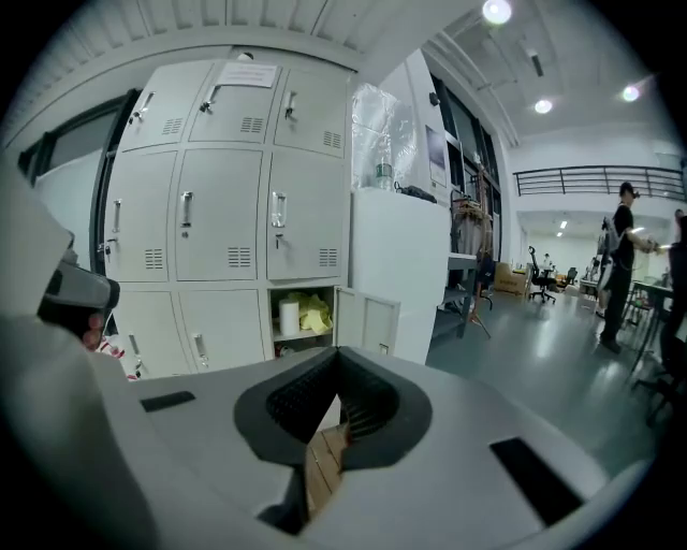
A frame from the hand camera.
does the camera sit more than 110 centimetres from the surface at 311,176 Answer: nope
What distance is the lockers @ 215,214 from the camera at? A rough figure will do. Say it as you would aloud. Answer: forty centimetres
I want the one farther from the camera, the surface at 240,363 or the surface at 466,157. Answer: the surface at 466,157
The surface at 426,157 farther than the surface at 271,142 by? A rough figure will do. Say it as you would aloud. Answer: eighty-five centimetres
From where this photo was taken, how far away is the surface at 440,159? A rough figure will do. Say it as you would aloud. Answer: one hundred forty-two centimetres
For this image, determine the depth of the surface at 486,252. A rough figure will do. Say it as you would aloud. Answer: one hundred twenty-nine centimetres
